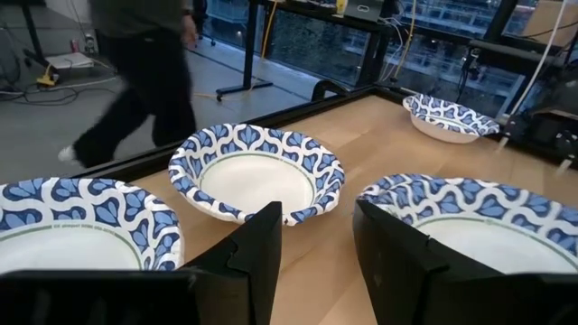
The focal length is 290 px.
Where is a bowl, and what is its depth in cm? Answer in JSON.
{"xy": [244, 166], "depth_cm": 36.9}
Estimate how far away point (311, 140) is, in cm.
37.4
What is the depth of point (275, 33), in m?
3.445
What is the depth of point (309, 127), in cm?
50.1
